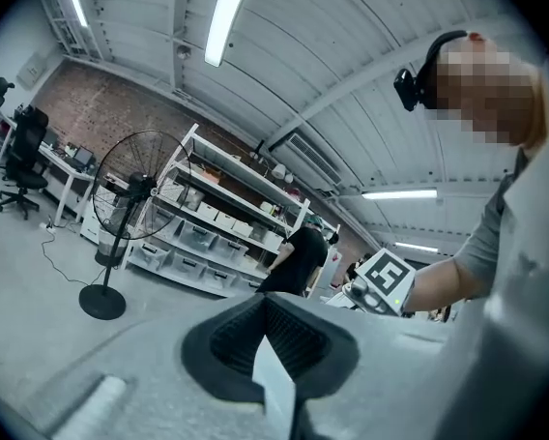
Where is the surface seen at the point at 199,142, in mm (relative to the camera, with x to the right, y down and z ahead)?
(-998, -1057, 1690)

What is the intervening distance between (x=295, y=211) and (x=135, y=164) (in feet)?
9.72

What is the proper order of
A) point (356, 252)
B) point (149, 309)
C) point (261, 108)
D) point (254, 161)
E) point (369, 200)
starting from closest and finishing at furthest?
point (149, 309) → point (261, 108) → point (254, 161) → point (369, 200) → point (356, 252)

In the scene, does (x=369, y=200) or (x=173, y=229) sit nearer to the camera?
(x=173, y=229)

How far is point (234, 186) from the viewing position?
2472mm

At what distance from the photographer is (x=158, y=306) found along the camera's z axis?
110.2cm

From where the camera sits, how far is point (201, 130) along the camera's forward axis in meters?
2.14

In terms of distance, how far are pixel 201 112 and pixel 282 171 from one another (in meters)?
1.80

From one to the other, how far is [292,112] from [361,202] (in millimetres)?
2785

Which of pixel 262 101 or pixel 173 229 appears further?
pixel 262 101

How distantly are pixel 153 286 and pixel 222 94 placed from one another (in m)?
3.07

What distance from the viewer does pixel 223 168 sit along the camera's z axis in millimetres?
2279

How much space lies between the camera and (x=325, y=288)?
2.98m

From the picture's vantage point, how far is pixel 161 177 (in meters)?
1.39

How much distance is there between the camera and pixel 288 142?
217.2 centimetres

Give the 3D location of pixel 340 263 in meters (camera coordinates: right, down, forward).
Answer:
(2.054, 1.333, 4.210)

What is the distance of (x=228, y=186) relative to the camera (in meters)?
2.42

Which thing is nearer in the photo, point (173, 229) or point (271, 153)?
point (173, 229)

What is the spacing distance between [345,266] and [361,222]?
152.3 centimetres

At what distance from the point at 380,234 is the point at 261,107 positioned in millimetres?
5109

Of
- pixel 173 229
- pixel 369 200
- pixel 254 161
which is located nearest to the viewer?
pixel 173 229

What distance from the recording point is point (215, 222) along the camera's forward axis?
1.76 meters

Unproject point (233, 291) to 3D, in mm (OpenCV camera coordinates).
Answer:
(-591, 1048, 1936)
